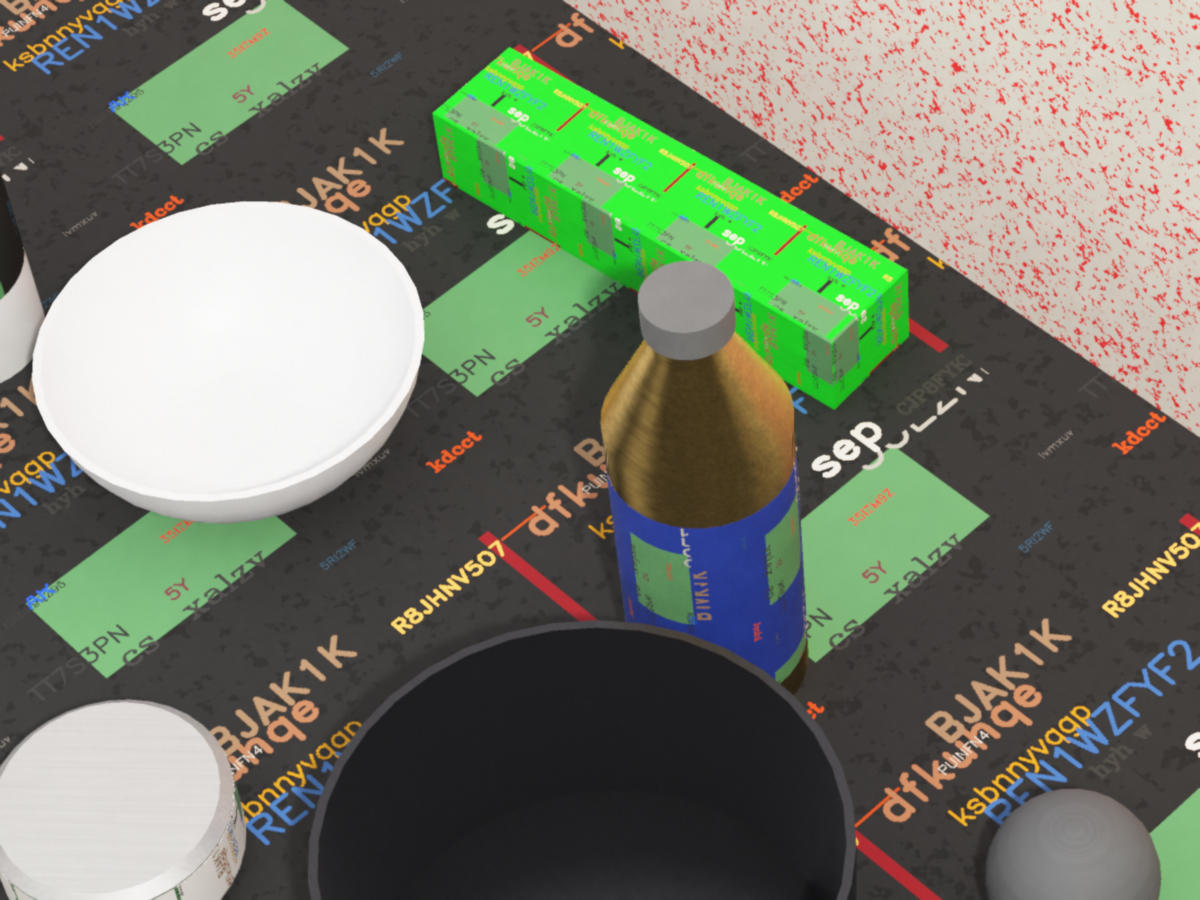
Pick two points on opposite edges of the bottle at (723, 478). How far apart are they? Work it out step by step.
Real size ≈ 6.2 cm
Edge pixels: (608, 485), (797, 474)
Apparent size = √((797 - 608)² + (485 - 474)²) = 189 px
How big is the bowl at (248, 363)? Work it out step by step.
Real size ≈ 14.5 cm
Edge pixels: (41, 326), (411, 393)
Apparent size = √((411 - 41)² + (393 - 326)²) = 376 px
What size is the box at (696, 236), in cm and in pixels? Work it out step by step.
Real size ≈ 20.3 cm
Edge pixels: (454, 94), (891, 351)
Apparent size = √((891 - 454)² + (351 - 94)²) = 507 px
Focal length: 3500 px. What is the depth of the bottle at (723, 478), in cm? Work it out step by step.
Distance from the camera = focal length × real size / apparent size = 3500 × 6.2 / 189 = 114.8 cm
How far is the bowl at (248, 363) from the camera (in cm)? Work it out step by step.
Distance from the camera = focal length × real size / apparent size = 3500 × 14.5 / 376 = 135.0 cm
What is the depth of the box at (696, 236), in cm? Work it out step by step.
Distance from the camera = focal length × real size / apparent size = 3500 × 20.3 / 507 = 140.1 cm
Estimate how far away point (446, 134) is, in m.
1.369
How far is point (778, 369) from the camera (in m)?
1.312
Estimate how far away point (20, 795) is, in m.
1.181
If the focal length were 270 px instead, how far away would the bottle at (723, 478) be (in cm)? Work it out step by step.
Distance from the camera = focal length × real size / apparent size = 270 × 6.2 / 189 = 8.9 cm
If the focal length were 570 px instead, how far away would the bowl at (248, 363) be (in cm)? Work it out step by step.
Distance from the camera = focal length × real size / apparent size = 570 × 14.5 / 376 = 22.0 cm
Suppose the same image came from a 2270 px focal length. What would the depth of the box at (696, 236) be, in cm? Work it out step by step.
Distance from the camera = focal length × real size / apparent size = 2270 × 20.3 / 507 = 90.9 cm
